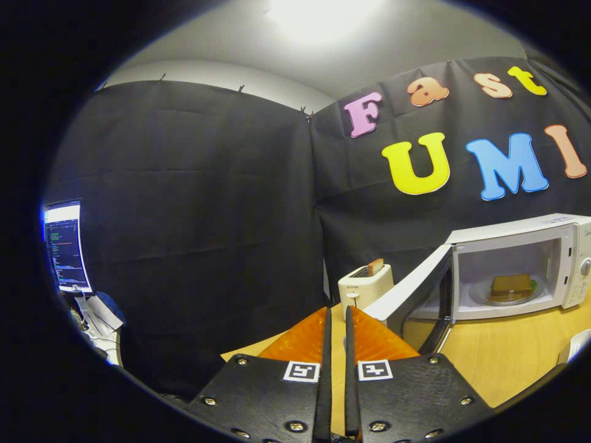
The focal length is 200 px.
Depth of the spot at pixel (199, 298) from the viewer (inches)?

Looks like 27.6in.

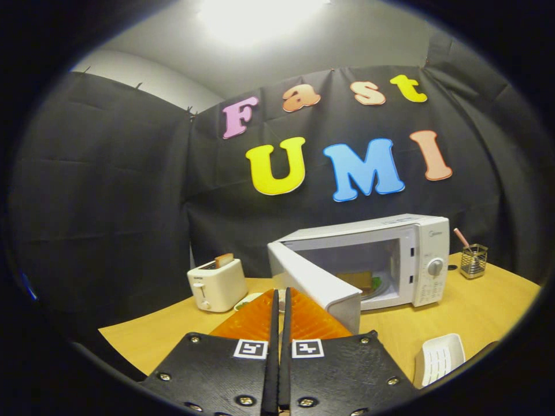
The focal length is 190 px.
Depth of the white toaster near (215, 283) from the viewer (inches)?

Looks like 19.6in.

